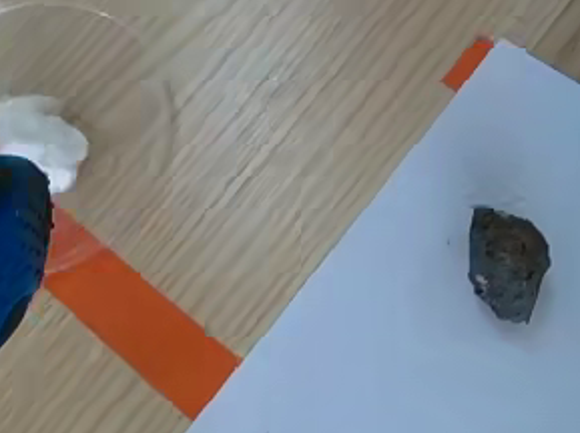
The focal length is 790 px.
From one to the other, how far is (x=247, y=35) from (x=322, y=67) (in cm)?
2.6

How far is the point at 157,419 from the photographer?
0.209m

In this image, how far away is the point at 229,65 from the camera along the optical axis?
237mm

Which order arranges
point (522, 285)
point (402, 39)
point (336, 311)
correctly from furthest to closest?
point (402, 39) > point (336, 311) > point (522, 285)

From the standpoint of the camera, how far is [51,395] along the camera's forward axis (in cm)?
21.5

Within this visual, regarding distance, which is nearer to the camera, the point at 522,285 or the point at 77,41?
the point at 522,285

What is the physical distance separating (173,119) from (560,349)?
0.411 feet

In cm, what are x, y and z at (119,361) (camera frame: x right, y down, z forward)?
(-4.6, 3.9, 21.5)

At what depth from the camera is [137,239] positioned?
0.225m

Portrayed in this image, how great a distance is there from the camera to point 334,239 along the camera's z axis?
218 mm

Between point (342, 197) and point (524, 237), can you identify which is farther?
point (342, 197)

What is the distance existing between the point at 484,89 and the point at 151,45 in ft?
0.333

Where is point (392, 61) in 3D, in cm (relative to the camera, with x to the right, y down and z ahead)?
(3.0, -4.6, 23.1)

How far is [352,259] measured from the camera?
0.705 feet

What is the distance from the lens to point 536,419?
0.197 metres

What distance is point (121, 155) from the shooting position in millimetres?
233

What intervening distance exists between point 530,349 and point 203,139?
4.22 inches
